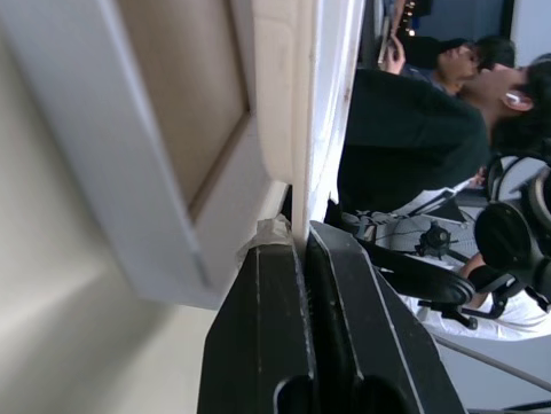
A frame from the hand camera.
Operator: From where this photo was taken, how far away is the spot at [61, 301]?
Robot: 3.7 in
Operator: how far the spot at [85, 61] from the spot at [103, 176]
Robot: 1.0 in
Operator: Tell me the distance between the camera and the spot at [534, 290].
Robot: 14.3 in
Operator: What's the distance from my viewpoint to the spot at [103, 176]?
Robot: 3.7 in
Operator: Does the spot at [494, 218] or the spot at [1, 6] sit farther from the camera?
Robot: the spot at [494, 218]
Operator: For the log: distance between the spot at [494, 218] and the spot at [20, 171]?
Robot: 14.5 in
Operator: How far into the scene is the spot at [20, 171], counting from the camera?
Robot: 3.3 in
